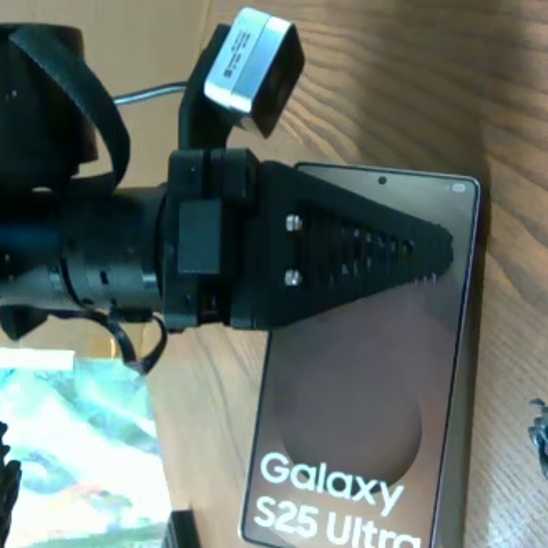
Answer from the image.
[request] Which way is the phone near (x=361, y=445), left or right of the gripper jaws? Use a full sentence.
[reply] To bring the tool in line with the phone near (x=361, y=445), nudge it right.
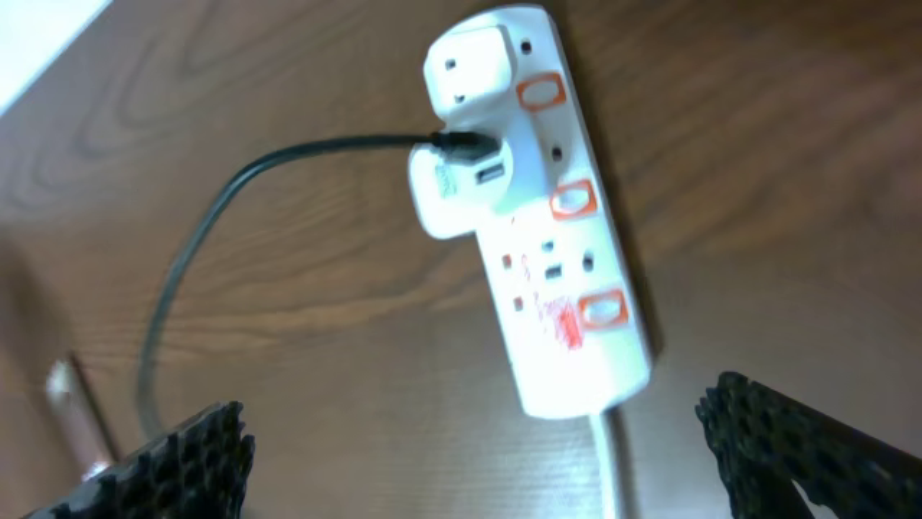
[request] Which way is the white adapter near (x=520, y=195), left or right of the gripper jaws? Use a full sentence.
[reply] To bring the tool in line with the white adapter near (x=520, y=195), nudge it right.
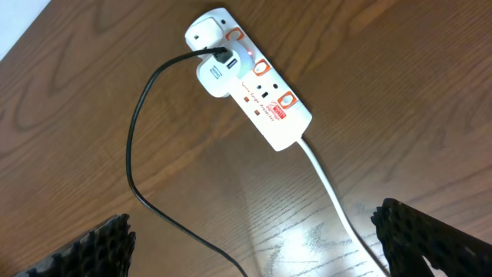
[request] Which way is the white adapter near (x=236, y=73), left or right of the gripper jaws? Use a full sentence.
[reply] To bring the tool in line with the white adapter near (x=236, y=73), nudge it left.
